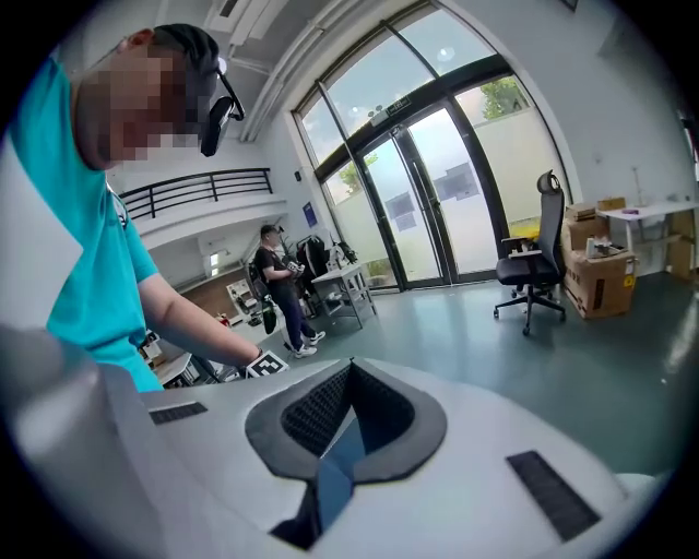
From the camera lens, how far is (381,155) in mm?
2163

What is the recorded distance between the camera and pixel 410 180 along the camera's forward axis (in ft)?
6.787

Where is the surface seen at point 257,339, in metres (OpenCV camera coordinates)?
(-2.227, 1.414, 3.472)

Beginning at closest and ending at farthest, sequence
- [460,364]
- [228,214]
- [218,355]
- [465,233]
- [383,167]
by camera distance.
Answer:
[218,355], [460,364], [465,233], [383,167], [228,214]

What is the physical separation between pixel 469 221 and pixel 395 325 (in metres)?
1.655

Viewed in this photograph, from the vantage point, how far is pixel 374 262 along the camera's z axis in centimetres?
305.5

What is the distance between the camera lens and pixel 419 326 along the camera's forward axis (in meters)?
1.695

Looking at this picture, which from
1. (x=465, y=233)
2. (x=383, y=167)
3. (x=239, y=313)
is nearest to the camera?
(x=465, y=233)

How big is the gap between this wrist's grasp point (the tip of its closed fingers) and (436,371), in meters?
1.332

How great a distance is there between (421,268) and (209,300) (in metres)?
7.575

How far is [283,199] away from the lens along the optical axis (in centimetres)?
345.2

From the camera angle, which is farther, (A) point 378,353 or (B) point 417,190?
(B) point 417,190

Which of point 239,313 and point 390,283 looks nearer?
point 390,283

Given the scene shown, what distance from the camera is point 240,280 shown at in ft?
21.407

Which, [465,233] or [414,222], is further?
[414,222]

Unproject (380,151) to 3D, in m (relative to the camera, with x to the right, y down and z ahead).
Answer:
(0.448, -1.969, 2.139)

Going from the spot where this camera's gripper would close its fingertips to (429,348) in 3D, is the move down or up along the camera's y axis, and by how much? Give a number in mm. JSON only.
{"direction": "down", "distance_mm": 570}

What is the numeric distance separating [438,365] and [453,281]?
1.526 meters

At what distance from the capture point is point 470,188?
5.388 feet

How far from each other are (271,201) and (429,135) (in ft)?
10.677

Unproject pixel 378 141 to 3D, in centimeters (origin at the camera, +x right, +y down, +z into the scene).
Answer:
(41.3, -211.1, 207.1)

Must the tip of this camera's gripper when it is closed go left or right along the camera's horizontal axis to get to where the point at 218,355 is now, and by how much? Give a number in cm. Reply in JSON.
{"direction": "left", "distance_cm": 31.1}

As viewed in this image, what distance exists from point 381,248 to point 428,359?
2013mm

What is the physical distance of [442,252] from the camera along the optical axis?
218.1cm

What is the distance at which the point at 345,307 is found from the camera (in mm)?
2745

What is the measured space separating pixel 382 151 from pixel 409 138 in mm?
449

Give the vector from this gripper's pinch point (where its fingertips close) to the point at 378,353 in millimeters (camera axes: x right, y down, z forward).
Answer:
(280, 693, 1464)
